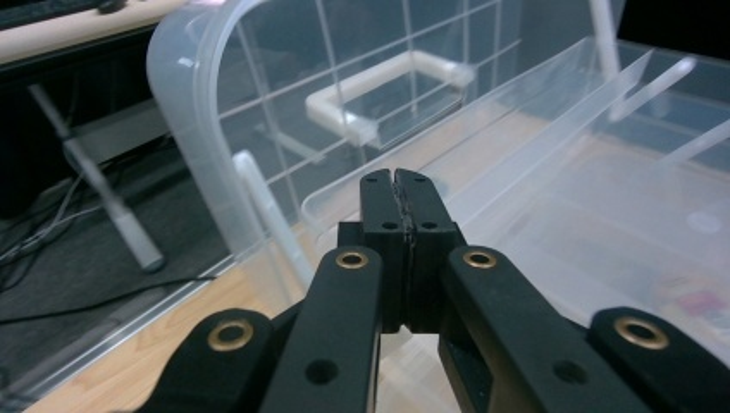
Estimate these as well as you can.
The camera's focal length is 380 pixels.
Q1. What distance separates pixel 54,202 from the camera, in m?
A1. 1.60

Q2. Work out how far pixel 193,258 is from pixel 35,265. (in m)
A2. 0.58

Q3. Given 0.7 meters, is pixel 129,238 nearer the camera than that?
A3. No.

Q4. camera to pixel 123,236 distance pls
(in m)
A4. 1.42

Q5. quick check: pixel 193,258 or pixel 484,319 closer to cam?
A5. pixel 484,319

